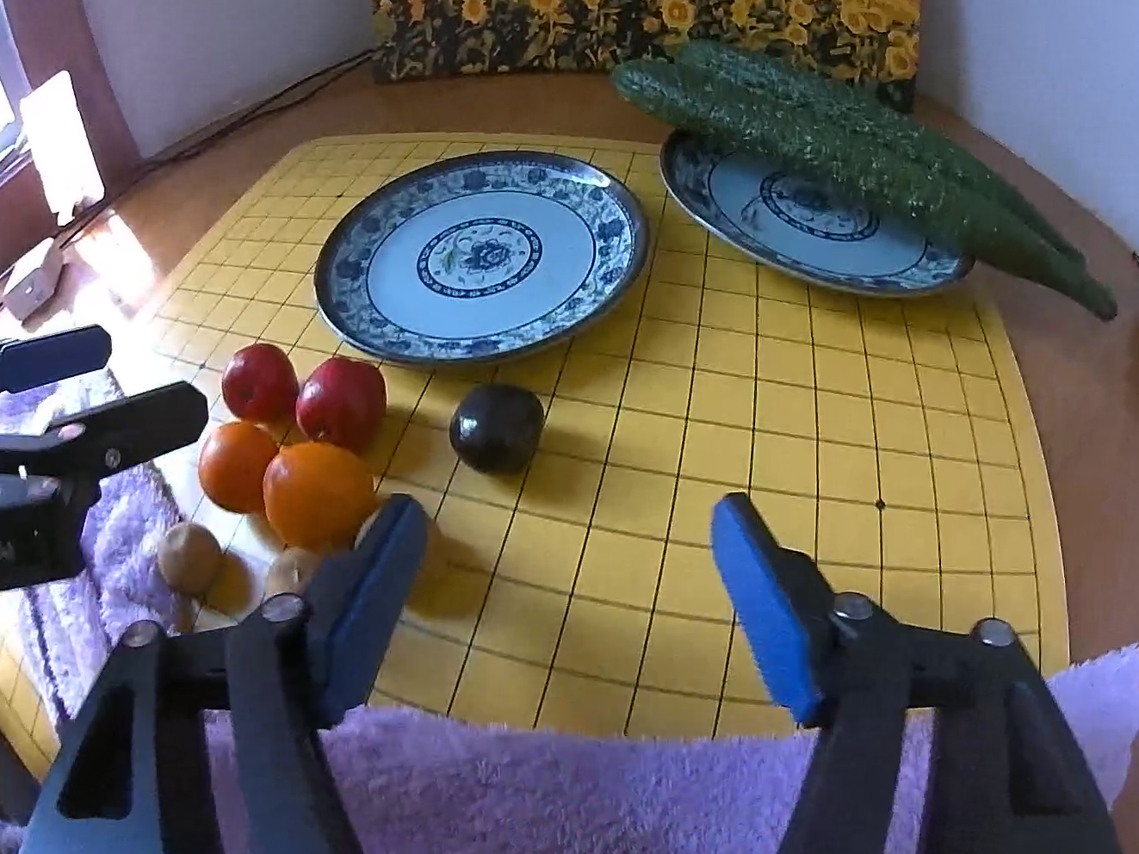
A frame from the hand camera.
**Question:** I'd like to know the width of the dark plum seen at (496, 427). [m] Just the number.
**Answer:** 0.027

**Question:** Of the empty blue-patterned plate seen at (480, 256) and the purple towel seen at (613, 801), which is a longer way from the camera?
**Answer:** empty blue-patterned plate

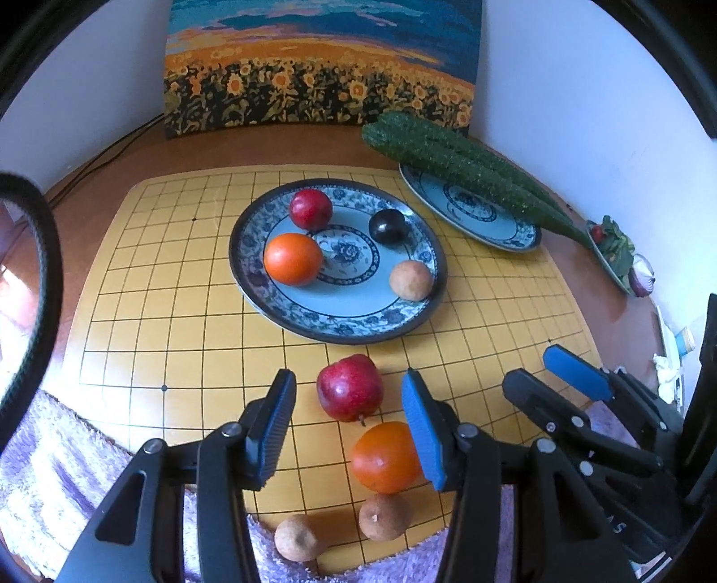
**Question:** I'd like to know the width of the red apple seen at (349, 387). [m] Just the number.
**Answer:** 0.031

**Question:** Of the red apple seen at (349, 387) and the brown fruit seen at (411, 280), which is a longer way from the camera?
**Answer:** brown fruit

